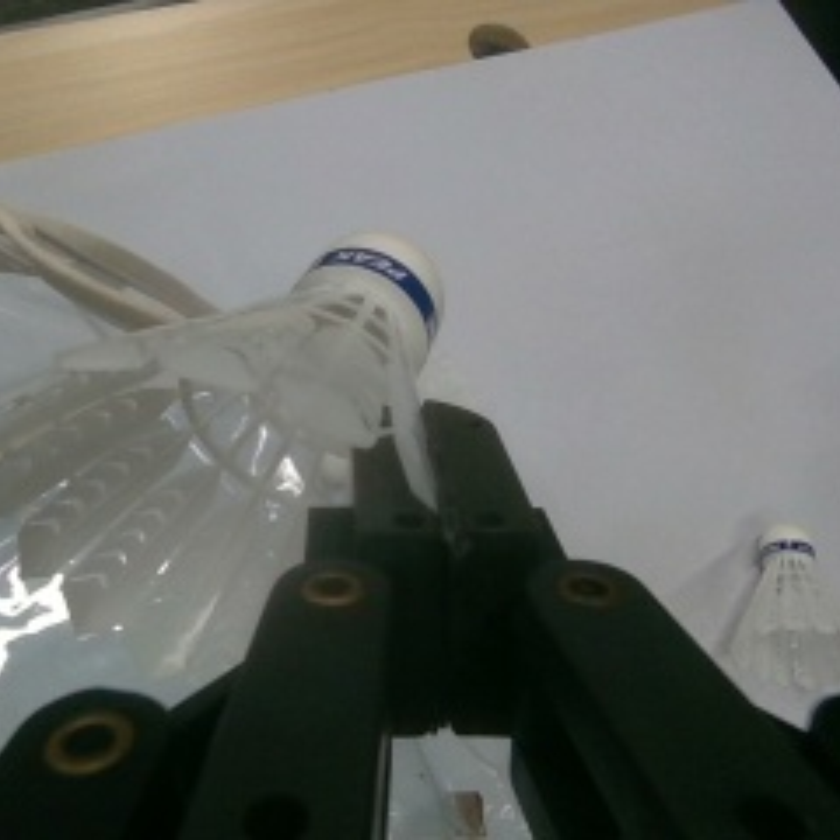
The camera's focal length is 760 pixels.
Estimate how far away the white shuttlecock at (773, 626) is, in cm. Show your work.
Actual span ≈ 5.7 cm
Endpoints: (731, 649), (830, 596)
Span in the image = √((830 − 731)² + (649 − 596)²) = 112 px
Distance = focal length × actual span / span in the image = 760 × 5.7 / 112 = 38.7 cm
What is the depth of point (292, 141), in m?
0.437
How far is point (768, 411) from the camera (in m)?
0.456
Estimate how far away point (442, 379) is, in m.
0.409
